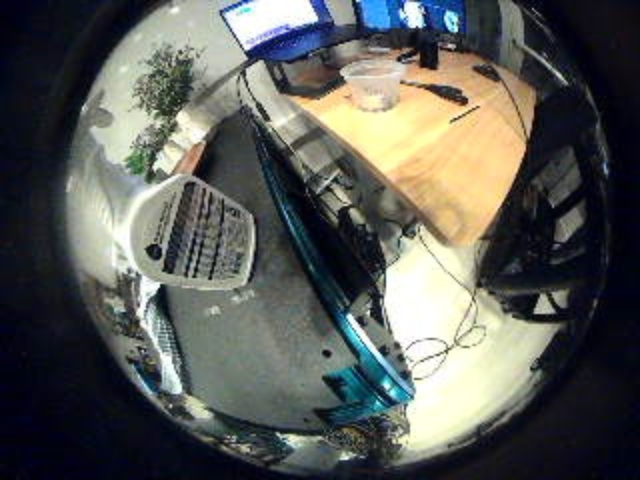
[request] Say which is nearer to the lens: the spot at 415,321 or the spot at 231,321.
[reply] the spot at 231,321
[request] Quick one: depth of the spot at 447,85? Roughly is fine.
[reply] about 12 inches
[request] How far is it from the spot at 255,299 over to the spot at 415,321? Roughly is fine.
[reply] about 37 inches
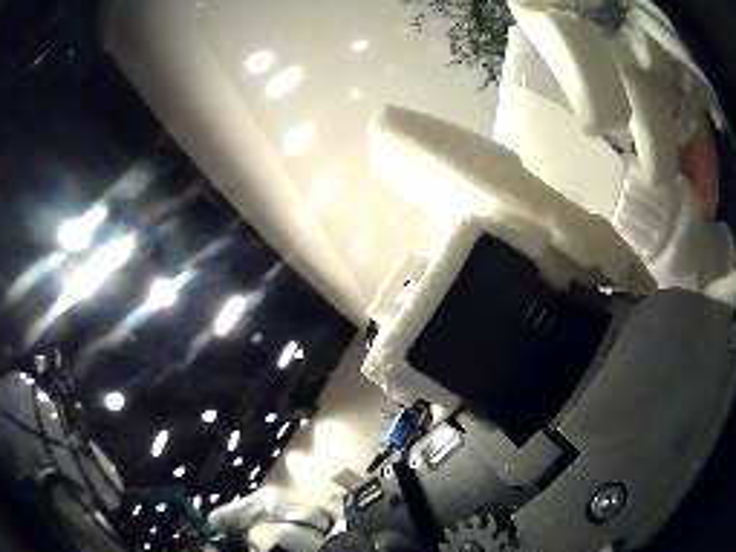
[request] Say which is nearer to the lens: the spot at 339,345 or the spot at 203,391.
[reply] the spot at 203,391
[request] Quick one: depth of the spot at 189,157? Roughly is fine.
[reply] about 86 inches
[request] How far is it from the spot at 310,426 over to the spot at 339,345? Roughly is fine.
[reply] about 89 inches
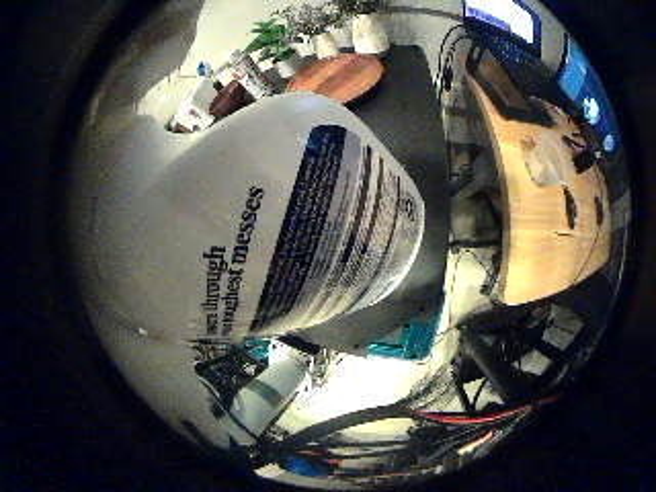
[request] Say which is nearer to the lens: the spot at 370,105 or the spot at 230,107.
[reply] the spot at 370,105
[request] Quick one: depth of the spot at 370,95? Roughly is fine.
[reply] about 13 inches
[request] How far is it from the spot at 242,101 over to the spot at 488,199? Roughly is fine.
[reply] about 61 inches
